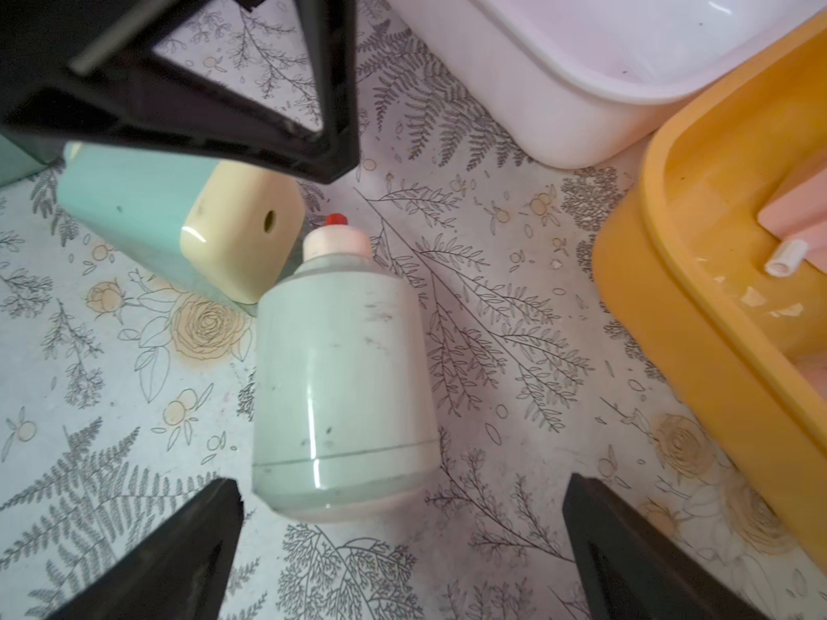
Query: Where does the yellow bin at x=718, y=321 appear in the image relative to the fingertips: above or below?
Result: Above
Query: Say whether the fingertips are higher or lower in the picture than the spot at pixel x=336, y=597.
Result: Higher
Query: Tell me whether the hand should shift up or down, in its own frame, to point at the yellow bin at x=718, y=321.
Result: Up
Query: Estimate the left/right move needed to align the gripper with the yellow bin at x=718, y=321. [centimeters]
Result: Right 11.1 centimeters
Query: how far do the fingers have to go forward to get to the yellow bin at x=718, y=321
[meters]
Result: Around 0.045 meters
